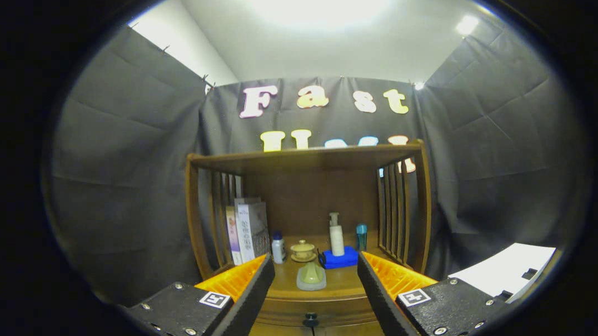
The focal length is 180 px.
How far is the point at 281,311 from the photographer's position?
312 millimetres

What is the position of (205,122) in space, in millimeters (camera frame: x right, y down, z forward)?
(-669, -379, 1146)

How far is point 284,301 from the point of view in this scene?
11.80 inches

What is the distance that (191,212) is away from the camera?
0.357 meters

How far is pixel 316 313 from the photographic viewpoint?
11.32 inches

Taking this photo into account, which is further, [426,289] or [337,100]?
[337,100]

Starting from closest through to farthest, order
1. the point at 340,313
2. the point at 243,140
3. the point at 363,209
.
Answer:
the point at 340,313
the point at 363,209
the point at 243,140

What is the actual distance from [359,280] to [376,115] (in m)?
1.237

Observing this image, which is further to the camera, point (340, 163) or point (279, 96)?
point (279, 96)

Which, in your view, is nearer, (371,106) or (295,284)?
(295,284)

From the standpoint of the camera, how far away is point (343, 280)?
37.9 centimetres

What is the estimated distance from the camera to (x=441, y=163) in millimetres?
928

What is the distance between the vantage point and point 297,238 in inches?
25.48

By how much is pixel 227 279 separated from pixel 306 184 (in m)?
0.601

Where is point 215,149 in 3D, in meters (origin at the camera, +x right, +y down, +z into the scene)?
(-0.555, -0.149, 1.114)

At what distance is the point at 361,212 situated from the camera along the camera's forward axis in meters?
0.645

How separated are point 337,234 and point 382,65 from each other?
2.889 meters

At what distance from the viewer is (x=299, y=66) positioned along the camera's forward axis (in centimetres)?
252.0

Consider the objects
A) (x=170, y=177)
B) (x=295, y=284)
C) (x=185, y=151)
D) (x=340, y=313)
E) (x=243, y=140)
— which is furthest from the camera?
(x=243, y=140)

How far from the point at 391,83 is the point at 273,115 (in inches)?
42.99

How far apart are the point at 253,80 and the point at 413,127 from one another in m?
1.378

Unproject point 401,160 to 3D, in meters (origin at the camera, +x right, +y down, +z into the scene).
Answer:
(0.276, -0.026, 0.441)

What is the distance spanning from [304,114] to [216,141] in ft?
2.127
